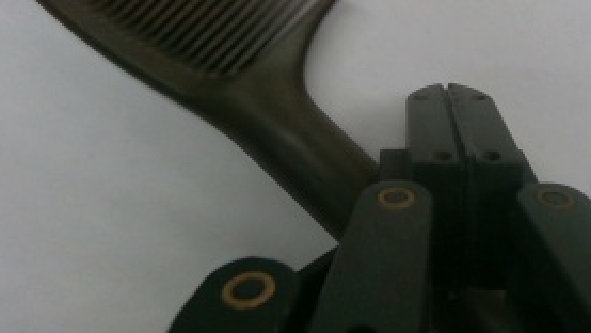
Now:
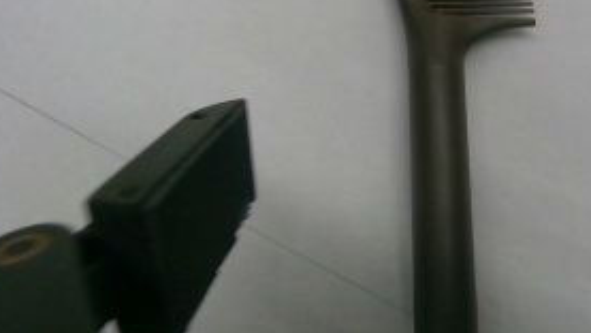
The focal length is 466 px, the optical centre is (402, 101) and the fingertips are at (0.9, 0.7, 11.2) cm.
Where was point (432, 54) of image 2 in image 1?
[276, 123]
